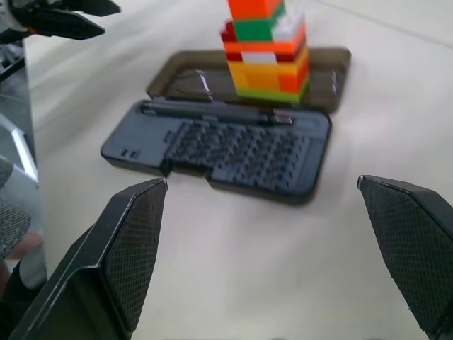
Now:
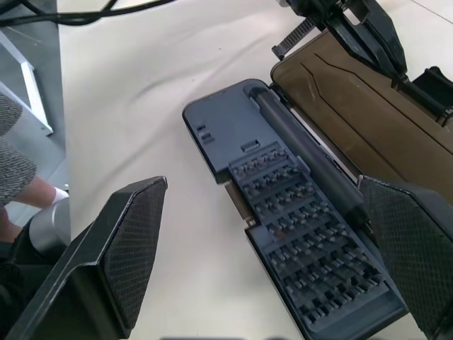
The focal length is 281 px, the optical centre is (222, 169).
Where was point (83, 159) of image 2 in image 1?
[54, 186]
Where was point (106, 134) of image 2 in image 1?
[73, 160]
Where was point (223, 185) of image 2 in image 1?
[176, 181]
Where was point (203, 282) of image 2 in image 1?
[162, 265]
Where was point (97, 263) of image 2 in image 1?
on the gripper
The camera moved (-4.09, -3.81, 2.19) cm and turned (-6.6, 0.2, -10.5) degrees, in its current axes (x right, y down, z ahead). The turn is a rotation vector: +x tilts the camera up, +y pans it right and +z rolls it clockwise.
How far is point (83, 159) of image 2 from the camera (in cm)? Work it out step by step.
Match in image 1: (54, 186)
Lens distortion: small
With the camera's turn undone = (54, 186) rotated by (6.6, -0.2, 10.5) degrees = (54, 123)
Parallax in y = 123 - 159 = -36 px
Pixels from centre = 123 - 169 = -46 px
Depth = (focal length * move down - pixels from centre * move ahead) / parallax = (281 * (-3.81) - (-46) * 2.19) / (-36) = (-1070.61 - (-100.74)) / (-36) = -969.87 / (-36) = 26.9 cm
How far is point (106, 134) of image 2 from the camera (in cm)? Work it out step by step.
Match in image 1: (73, 160)
Lens distortion: small
With the camera's turn undone = (73, 160) rotated by (6.6, -0.2, 10.5) degrees = (77, 100)
Parallax in y = 100 - 134 = -34 px
Pixels from centre = 100 - 169 = -69 px
Depth = (focal length * move down - pixels from centre * move ahead) / parallax = (281 * (-3.81) - (-69) * 2.19) / (-34) = (-1070.61 - (-151.11)) / (-34) = -919.5 / (-34) = 27.0 cm
